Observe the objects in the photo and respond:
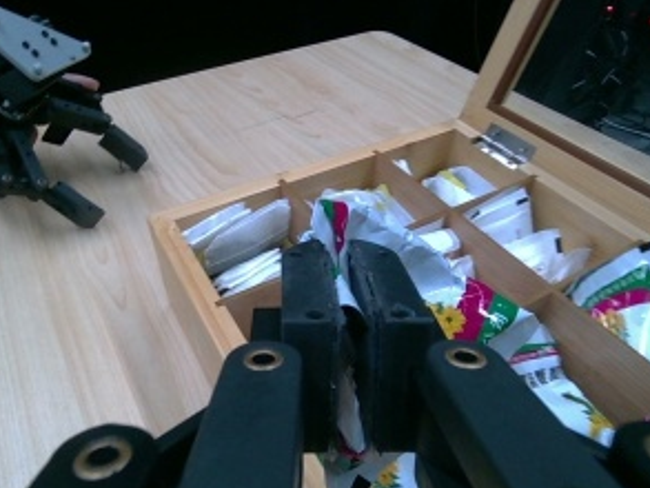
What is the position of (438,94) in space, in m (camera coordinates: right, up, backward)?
(0.127, 0.169, -0.551)

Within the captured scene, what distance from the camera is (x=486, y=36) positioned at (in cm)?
161.5

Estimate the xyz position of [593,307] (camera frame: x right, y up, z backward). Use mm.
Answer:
(129, -31, -239)

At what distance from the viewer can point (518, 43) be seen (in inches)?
12.50

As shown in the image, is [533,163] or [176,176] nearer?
[533,163]

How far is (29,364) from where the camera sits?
0.273 m

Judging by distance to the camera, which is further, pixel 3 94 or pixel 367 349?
pixel 3 94

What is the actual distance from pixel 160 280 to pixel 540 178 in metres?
0.254

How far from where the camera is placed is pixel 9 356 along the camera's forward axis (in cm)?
27.7

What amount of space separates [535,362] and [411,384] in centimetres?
17.0

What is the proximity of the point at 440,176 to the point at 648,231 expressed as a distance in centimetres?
13.0

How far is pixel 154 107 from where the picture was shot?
510 millimetres

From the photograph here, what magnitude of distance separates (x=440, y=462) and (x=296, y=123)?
45.1cm

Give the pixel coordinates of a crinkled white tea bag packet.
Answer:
(380,231)

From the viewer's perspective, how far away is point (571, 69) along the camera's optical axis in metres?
0.353

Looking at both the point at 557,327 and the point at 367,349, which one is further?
the point at 557,327

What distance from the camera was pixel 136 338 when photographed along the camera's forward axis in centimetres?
29.1

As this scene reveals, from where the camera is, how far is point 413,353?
7.6 centimetres
